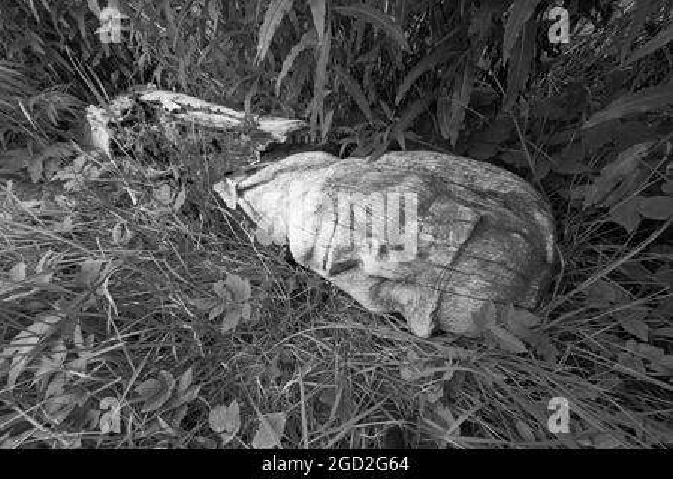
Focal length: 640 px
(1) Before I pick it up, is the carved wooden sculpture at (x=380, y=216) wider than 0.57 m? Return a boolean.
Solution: False
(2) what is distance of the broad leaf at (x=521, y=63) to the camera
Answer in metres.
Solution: The distance from the camera to the broad leaf at (x=521, y=63) is 0.956 m.
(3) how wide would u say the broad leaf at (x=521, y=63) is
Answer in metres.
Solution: A grasp on the broad leaf at (x=521, y=63) requires a jaw opening of about 0.032 m.
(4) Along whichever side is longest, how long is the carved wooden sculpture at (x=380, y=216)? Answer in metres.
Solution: The estimate for the length of the carved wooden sculpture at (x=380, y=216) is 0.773 m.
